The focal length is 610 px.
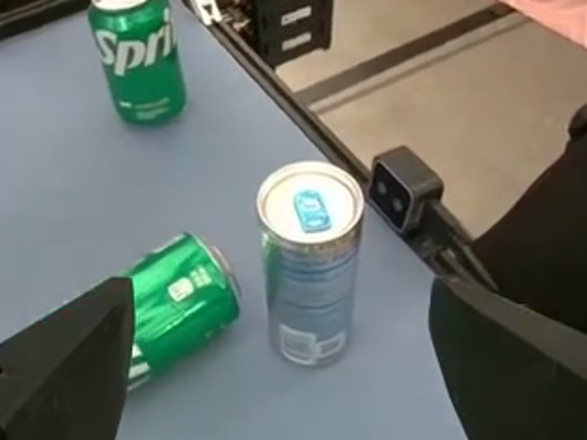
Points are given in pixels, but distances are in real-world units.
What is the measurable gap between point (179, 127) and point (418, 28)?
6.104 feet

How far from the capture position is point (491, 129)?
1865mm

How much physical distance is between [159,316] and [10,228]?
19.8 centimetres

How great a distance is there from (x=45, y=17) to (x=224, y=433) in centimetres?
51.5

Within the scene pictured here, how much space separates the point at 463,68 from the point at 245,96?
165.7cm

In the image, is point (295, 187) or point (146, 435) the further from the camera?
point (146, 435)

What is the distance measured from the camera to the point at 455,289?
103mm

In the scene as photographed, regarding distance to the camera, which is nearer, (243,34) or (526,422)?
(526,422)

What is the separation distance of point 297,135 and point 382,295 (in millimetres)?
177

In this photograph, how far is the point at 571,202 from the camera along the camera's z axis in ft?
2.154

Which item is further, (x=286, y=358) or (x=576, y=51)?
(x=576, y=51)

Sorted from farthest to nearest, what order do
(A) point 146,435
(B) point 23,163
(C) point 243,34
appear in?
(C) point 243,34
(B) point 23,163
(A) point 146,435

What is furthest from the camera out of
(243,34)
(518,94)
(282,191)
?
(518,94)

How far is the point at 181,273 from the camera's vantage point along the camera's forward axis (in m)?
0.363

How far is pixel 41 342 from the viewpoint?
7.5cm

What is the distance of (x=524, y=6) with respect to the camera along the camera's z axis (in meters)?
2.298

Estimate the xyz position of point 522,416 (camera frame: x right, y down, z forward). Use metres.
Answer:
(0.030, 0.026, 0.084)

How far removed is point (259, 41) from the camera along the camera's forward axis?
2.907ft

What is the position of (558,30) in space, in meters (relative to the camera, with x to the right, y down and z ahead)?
(0.932, -0.674, 2.222)

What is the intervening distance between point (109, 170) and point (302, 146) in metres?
0.170

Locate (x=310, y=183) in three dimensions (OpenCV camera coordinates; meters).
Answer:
(0.008, -0.019, 0.313)

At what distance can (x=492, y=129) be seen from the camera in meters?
1.865

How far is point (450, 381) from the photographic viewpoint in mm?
103
